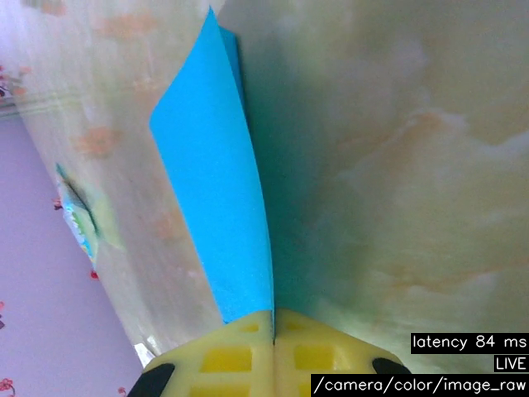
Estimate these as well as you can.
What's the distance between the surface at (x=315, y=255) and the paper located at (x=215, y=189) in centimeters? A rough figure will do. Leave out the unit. 5
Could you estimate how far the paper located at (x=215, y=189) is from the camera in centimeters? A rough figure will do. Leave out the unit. 12
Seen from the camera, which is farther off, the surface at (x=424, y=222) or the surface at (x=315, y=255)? surface at (x=315, y=255)
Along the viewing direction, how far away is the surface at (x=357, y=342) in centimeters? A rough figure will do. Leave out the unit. 7
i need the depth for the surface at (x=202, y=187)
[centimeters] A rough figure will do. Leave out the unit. 13
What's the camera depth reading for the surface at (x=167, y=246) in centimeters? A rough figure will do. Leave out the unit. 21
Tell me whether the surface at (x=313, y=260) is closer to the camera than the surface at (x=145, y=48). Yes
